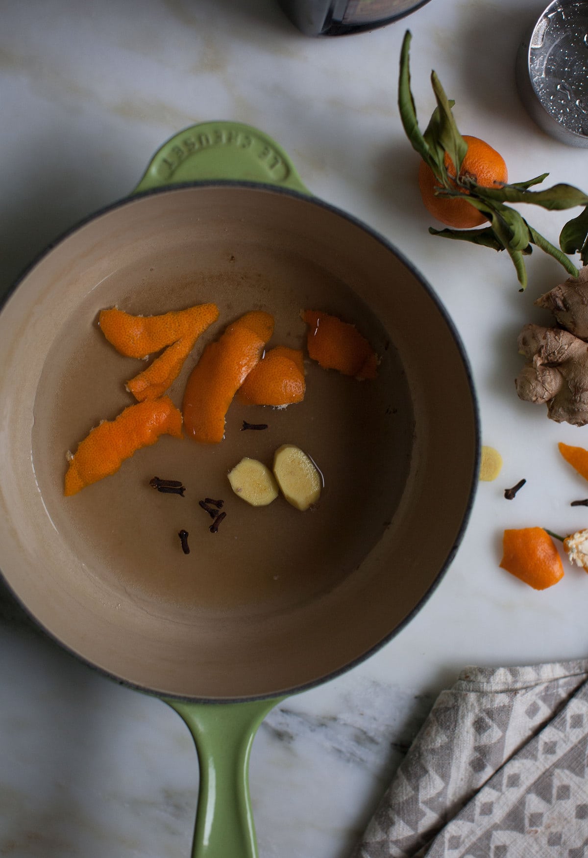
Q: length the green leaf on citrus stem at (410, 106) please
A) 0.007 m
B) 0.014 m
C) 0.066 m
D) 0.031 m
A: C) 0.066 m
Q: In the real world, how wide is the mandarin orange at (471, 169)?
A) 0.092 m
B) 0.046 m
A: B) 0.046 m
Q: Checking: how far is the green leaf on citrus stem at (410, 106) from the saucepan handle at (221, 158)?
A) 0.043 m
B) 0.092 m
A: B) 0.092 m
